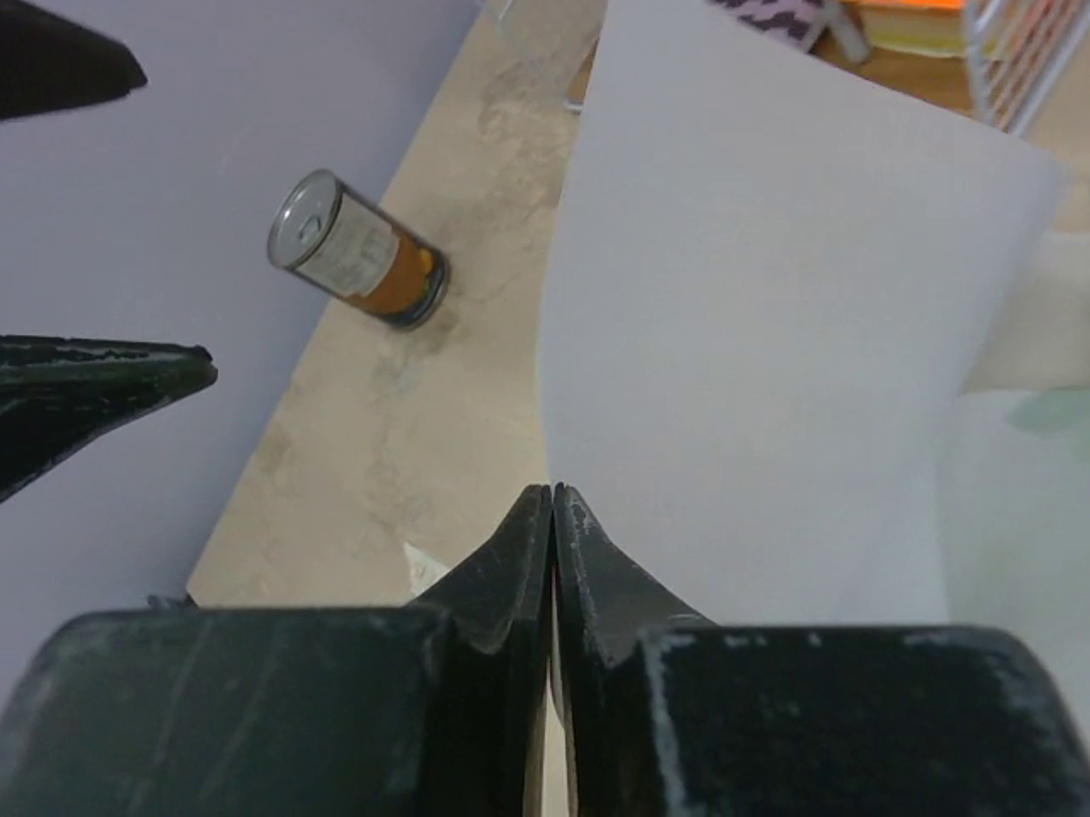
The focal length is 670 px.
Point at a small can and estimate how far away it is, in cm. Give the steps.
Position in the image: (358, 251)
Opposite edges: (283, 205), (432, 312)
Span in pixels = √((432 − 283)² + (312 − 205)²) = 183 px
True span ≈ 12.7 cm
Depth = focal length × true span ÷ span in pixels = 670 × 12.7 ÷ 183 = 46.5 cm
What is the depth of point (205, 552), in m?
0.60
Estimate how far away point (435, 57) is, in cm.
63.7
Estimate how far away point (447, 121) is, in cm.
59.1
